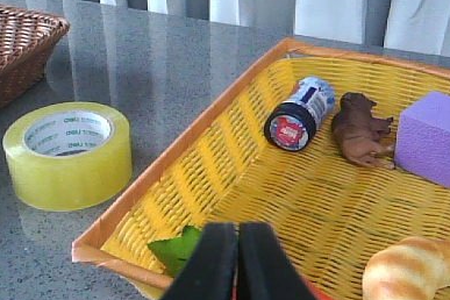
How far does the camera sit from the tape in centimeters? Format: JSON
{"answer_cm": 50.2}
check: width of the tape < 5 centimetres? Format: JSON
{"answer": false}
